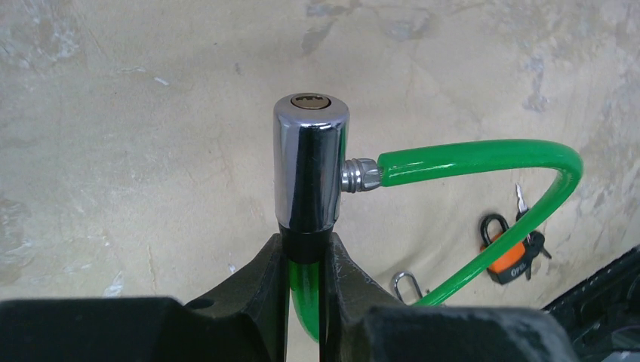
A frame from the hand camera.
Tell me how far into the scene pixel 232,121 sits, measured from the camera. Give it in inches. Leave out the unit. 9.6
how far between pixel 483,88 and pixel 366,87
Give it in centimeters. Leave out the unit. 12.5
